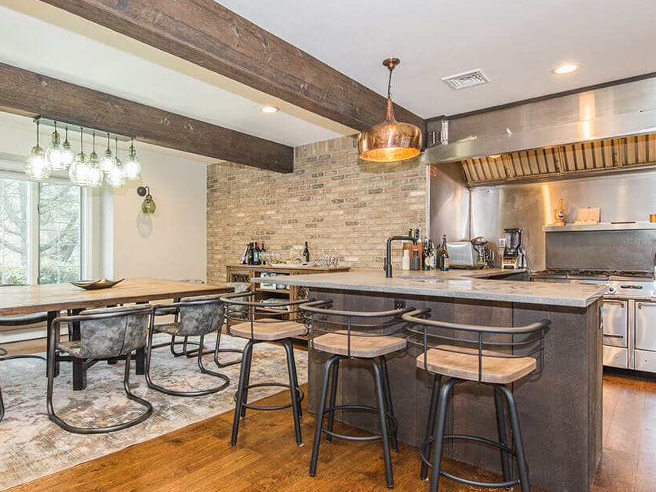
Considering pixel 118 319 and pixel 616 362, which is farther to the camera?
pixel 616 362

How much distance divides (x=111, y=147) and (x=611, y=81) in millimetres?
5658

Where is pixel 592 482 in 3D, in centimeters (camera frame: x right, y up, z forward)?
(130, -117, 216)

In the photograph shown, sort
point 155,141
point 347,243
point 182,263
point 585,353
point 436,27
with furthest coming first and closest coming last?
point 182,263
point 347,243
point 155,141
point 436,27
point 585,353

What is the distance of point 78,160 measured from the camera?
3.65 m

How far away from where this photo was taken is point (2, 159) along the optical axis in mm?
4918

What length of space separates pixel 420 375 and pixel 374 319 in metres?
0.41

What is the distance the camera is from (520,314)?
218 cm

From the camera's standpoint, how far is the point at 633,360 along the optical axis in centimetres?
405

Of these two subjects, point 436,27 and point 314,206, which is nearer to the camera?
point 436,27

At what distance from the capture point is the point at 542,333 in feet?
6.62

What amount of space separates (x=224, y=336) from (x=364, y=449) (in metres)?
3.44

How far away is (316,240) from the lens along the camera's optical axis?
5622 mm

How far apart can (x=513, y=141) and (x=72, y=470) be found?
423 cm

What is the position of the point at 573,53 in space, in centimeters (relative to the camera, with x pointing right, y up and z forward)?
(174, 136, 314)

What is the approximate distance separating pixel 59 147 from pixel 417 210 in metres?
3.47

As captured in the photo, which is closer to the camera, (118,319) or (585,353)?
(585,353)

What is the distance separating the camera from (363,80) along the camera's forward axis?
3590mm

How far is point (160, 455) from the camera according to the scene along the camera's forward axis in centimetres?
234

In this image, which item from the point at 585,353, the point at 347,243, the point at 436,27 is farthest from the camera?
the point at 347,243

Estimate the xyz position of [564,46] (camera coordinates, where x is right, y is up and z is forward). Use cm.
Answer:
(161, 137, 304)

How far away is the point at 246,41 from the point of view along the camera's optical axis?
2.61 meters

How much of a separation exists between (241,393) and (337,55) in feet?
7.91
